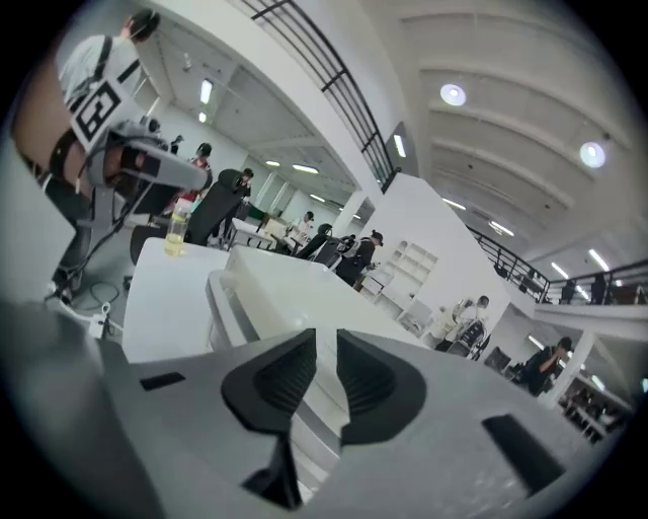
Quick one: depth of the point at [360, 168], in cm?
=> 295.8 cm
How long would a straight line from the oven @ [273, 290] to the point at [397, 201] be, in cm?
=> 437.2 cm
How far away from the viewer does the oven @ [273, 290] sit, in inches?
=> 6.9 in
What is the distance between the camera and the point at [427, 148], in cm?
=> 437.4 cm
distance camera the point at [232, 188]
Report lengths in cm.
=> 93.6 cm
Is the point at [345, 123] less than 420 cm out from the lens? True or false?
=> True
